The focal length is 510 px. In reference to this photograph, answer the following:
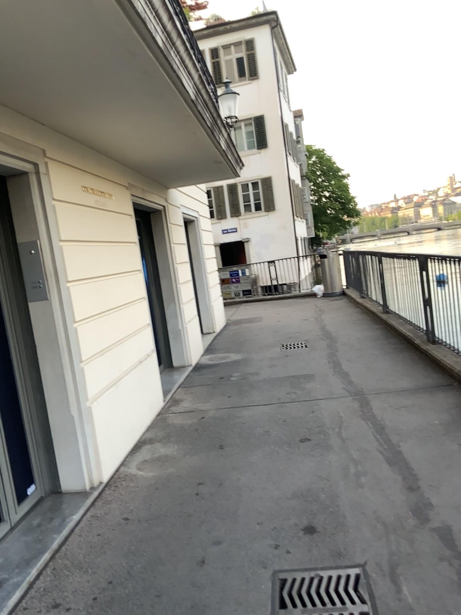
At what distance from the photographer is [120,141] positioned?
3.97 metres

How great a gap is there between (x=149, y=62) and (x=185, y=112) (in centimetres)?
91

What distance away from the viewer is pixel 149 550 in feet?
8.55

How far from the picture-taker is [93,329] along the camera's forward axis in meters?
3.79

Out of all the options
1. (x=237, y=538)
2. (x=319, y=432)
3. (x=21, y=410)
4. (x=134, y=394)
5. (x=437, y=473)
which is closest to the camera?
(x=237, y=538)

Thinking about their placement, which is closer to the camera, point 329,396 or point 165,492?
point 165,492

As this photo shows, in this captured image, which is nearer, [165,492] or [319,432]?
[165,492]

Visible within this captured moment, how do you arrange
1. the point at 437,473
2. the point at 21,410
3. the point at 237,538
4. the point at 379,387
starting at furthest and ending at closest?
the point at 379,387 > the point at 21,410 > the point at 437,473 > the point at 237,538

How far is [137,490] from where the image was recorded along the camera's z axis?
3318 mm

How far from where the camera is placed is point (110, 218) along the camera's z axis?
4406mm

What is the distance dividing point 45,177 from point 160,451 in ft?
7.06

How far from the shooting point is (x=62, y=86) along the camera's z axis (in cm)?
266

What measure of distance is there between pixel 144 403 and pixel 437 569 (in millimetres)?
2985

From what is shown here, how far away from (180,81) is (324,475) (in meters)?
2.49

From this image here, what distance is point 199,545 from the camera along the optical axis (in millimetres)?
2598

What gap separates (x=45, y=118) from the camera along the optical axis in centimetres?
314

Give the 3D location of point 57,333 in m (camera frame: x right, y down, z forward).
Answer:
(-1.12, 0.18, 3.30)

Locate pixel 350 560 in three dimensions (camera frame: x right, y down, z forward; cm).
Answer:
(55, 116, 234)

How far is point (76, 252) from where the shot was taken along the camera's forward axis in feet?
12.0

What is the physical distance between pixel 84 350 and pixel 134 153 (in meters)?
1.90

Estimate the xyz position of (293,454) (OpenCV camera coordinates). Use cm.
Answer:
(43, 103, 356)

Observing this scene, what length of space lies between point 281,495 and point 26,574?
1406 millimetres
